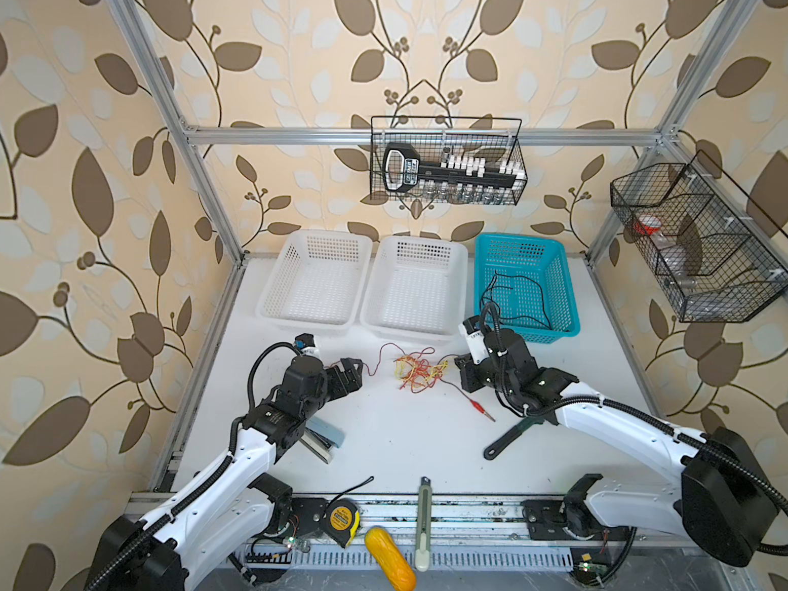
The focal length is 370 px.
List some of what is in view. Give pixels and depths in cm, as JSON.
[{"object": "black cable", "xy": [486, 294], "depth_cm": 111.2}, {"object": "black socket tool set", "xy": [404, 170], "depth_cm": 85.7}, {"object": "teal plastic basket", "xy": [534, 275], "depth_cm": 116.6}, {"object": "yellow black tape measure", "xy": [342, 518], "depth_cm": 72.5}, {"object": "white utility knife", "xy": [424, 546], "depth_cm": 70.9}, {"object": "yellow corn cob toy", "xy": [381, 545], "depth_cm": 69.1}]
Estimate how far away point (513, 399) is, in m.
0.629
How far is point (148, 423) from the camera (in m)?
0.837
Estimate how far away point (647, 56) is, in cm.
80.8
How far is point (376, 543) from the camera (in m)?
0.692
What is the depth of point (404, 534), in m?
0.742
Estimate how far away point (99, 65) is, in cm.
69.4
